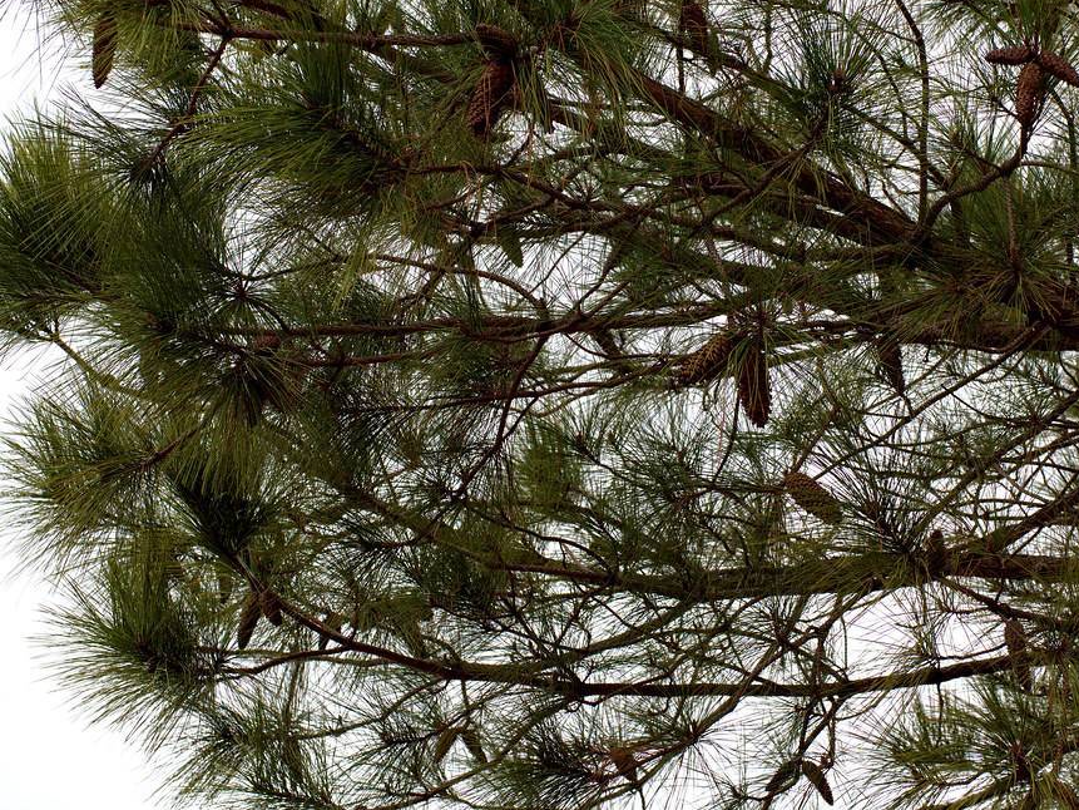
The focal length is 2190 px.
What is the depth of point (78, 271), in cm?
302.6
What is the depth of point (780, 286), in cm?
296.2
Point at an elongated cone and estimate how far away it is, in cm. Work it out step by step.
Location: (755, 385)
Edge pixels: (756, 340), (756, 425)
Apparent size = 425 - 340 = 85 px
Physical size: about 10.5 cm
Distance from the camera = focal length * physical size / apparent size = 2190 * 10.5 / 85 = 270.5 cm
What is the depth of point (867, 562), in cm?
278.4
